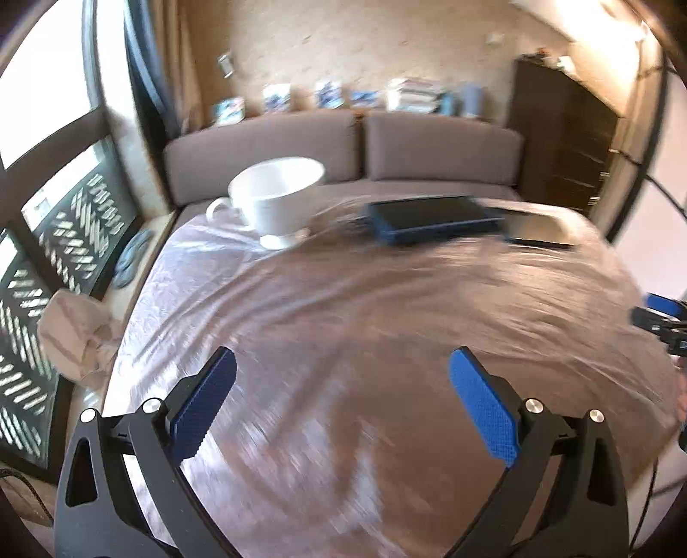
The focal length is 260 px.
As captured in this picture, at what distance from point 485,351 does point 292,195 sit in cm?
18.8

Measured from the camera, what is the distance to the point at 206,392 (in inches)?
3.20

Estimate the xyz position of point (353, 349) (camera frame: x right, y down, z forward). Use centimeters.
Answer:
(0.9, 4.7, 17.3)

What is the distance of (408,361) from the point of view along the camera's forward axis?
166 mm

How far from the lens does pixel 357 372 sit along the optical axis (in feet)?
0.53

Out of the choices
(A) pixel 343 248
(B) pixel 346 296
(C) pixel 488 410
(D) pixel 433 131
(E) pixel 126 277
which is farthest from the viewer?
(D) pixel 433 131

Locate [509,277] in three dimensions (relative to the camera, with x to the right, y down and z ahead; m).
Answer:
(0.162, -0.003, 0.216)

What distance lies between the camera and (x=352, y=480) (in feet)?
0.37

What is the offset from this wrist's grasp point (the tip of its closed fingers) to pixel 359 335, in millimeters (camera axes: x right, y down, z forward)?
(13, 4, 50)

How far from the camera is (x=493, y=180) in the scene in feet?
3.94

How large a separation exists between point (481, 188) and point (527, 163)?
0.41 meters

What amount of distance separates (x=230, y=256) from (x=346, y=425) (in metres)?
0.18

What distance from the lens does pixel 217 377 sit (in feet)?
0.30

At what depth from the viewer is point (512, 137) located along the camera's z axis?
104.6cm

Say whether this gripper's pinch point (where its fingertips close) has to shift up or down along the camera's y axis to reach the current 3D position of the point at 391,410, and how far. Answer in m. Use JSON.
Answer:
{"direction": "down", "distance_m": 0.044}

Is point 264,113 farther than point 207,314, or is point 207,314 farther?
point 264,113

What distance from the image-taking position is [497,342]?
17.1 cm

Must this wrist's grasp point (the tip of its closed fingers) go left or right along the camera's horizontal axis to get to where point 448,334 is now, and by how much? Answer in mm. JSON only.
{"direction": "right", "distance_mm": 79}

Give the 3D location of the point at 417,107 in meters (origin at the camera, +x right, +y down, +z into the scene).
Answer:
(0.397, -0.880, 1.098)

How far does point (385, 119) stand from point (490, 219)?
0.99m

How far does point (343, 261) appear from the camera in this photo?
231mm

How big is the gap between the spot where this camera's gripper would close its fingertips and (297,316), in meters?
0.07

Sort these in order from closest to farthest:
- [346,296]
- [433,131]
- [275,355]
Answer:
[275,355]
[346,296]
[433,131]

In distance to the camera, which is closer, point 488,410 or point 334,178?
point 488,410

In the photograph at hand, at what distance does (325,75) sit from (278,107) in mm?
298

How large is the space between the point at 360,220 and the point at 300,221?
0.07 metres

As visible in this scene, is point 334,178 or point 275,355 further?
point 334,178
